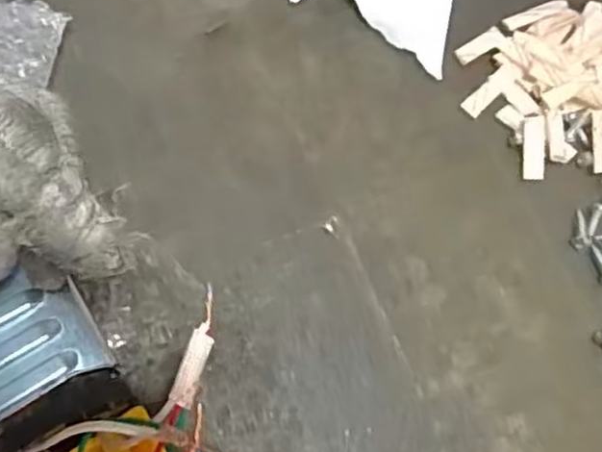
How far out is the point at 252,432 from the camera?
0.753 ft

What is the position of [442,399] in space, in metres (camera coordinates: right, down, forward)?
(0.046, 0.057, 0.241)

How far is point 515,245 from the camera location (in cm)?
26.1

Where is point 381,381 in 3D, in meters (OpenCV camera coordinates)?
(0.026, 0.051, 0.240)

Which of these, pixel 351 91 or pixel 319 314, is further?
pixel 351 91

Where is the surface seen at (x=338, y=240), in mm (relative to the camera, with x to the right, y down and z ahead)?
(12, 5, 252)

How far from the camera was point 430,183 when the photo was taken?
0.868 ft

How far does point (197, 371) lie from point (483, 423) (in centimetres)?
10.9

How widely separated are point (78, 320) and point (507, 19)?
7.90 inches

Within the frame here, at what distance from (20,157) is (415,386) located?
151 millimetres

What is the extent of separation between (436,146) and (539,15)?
2.82 inches

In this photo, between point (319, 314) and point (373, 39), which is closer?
point (319, 314)

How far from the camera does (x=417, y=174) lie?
0.264m

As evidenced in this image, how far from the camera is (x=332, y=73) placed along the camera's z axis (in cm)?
27.1

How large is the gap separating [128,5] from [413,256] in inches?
5.68

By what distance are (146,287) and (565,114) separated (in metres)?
0.168

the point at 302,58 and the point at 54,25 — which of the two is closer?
the point at 54,25

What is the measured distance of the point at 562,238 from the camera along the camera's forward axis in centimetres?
26.3

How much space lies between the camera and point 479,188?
266 mm

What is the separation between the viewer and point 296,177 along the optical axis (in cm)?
25.7

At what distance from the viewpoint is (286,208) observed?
9.98 inches
